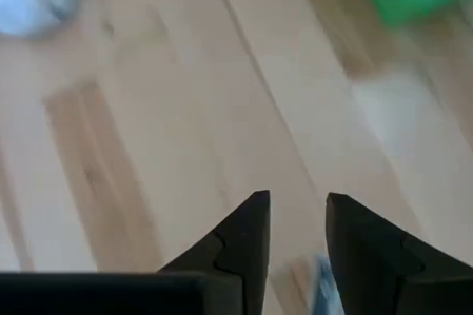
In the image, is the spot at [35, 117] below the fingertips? No
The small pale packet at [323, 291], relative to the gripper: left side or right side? Right
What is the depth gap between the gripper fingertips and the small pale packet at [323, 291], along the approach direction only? Roughly 4.8 centimeters
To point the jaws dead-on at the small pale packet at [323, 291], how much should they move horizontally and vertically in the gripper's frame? Right: 2.0 centimeters / down: 8.2 centimeters
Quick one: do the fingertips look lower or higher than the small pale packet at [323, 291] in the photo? Higher
